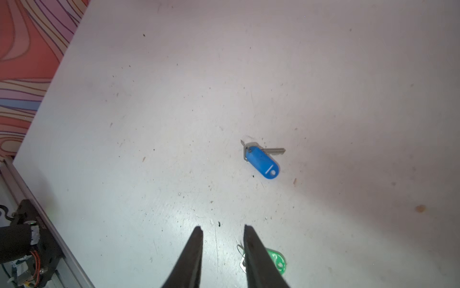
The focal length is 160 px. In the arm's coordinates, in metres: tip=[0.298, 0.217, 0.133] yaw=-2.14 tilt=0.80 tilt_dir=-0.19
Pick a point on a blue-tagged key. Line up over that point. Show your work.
Blue-tagged key: pixel (254, 154)
Spot straight below the gripper: (253, 210)
Gap right in the picture ~ 0.007 m
Gap up in the picture ~ 0.066 m
Picture right, in the arm's axes = (cos(yaw), sin(yaw)) = (cos(-2.14), sin(-2.14)) = (-0.539, -0.842)
Picture up, in the arm's axes = (-sin(yaw), cos(yaw)) = (0.842, -0.539)
Move = gap right * picture right + gap up * picture up = 0.007 * (-0.539, -0.842) + 0.066 * (0.842, -0.539) = (0.052, -0.041) m
New position = tip + move = (0.298, 0.217) + (0.052, -0.041) = (0.350, 0.176) m
Distance to move = sqrt(0.052**2 + (-0.041)**2) = 0.066 m
Lined up to begin with (within 0.02 m)? 0.066 >= 0.02, so no
